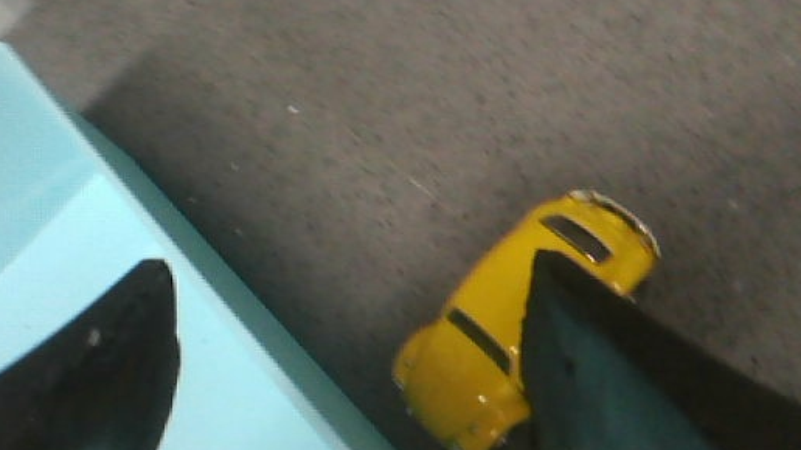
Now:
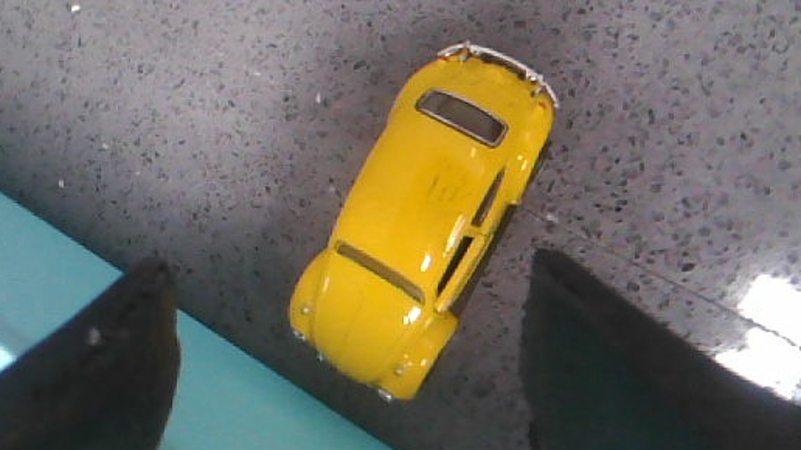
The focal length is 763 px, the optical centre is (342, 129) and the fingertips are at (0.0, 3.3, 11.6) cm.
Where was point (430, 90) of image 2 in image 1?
[555, 214]
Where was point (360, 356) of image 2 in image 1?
[444, 411]
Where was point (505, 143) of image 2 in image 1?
[607, 267]
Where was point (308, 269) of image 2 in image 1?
[418, 333]
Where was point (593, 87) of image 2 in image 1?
[693, 252]
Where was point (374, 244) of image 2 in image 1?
[482, 316]
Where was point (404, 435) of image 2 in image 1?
out of view
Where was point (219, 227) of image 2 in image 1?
[352, 292]
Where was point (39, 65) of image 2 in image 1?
[252, 143]
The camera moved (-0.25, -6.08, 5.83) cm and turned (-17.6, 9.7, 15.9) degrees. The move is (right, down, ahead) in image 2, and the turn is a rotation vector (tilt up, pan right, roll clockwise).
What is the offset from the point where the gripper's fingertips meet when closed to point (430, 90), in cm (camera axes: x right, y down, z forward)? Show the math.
Same point in image 1: (555, 214)
Lens distortion: small
Without the rotation = (555, 214) rotated by (17.6, -9.7, -15.9) degrees = (407, -63)
Shift in y = -63 − 90 = -153 px
Pixels from centre = -63 − 129 = -192 px
Depth = (focal length × move down − pixels from centre × move ahead) ÷ shift = (763 × (-6.08) − (-192) × 5.83) ÷ (-153) = (-4639.04 − (-1119.36)) ÷ (-153) = -3519.68 ÷ (-153) = 23.0 cm
Right of the camera = (x − centre x) × depth ÷ focal length = (430 − 342) × 23.0 ÷ 763 = 2.7 cm
Down from the camera = (y − centre y) × depth ÷ focal length = (90 − 129) × 23.0 ÷ 763 = -1.2 cm
Offset = (right, down, depth) − fingertips = (2.7, -1.2, 23.0) − (0.0, 3.3, 11.6) = (2.7, -4.5, 11.4) cm
Would closing now pinch that exact spot? no
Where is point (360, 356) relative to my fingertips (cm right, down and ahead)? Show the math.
Same point in image 1: (444, 411)
Lens distortion: small
Without the rotation = (444, 411) rotated by (17.6, -9.7, -15.9) degrees = (350, 147)
Shift in y = 147 − 356 = -209 px
Pixels from centre = 147 − 129 = 18 px
Depth = (focal length × move down − pixels from centre × move ahead) ÷ shift = (763 × (-6.08) − 18 × 5.83) ÷ (-209) = (-4639.04 − 104.94) ÷ (-209) = -4743.98 ÷ (-209) = 22.7 cm
Right of the camera = (x − centre x) × depth ÷ focal length = (360 − 342) × 22.7 ÷ 763 = 0.5 cm
Down from the camera = (y − centre y) × depth ÷ focal length = (356 − 129) × 22.7 ÷ 763 = 6.8 cm
Offset = (right, down, depth) − fingertips = (0.5, 6.8, 22.7) − (0.0, 3.3, 11.6) = (0.5, 3.5, 11.1) cm
Would closing now pinch that exact spot? no
